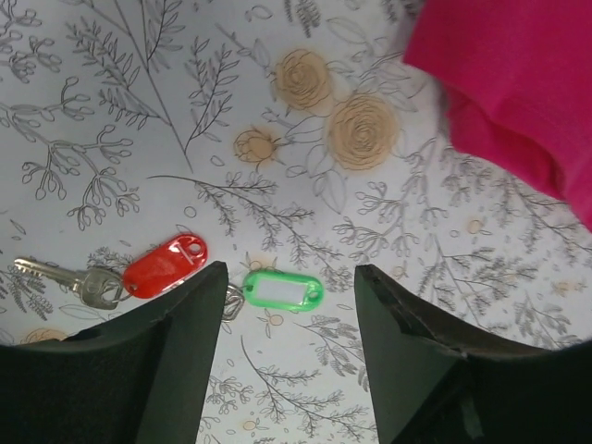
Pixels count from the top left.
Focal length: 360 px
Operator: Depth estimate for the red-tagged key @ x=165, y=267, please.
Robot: 19.4 cm, roughly.
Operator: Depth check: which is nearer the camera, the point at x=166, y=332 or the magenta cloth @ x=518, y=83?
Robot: The point at x=166, y=332, it seems.
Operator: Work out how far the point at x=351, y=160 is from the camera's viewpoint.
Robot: 19.2 cm from the camera.
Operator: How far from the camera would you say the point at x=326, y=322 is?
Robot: About 22.9 cm.
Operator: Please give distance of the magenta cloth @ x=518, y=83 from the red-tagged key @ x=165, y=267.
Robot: It's about 19.5 cm.
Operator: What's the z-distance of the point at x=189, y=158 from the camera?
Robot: Close to 17.8 cm.
